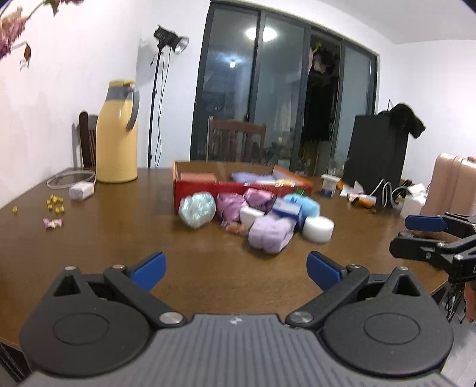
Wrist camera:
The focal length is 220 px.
**Question:** To get to the red box at (238, 188), must the yellow thermos jug move right or left in the picture?
**Answer:** right

**Question:** With the lilac folded towel at (269, 234) as reference, answer right or left: where is the white charger in the image?
**Answer:** left

**Question:** From the camera's view, to reach the white charger, which way must the shiny pale ball at (197, 208) travel horizontally?
**Answer:** left

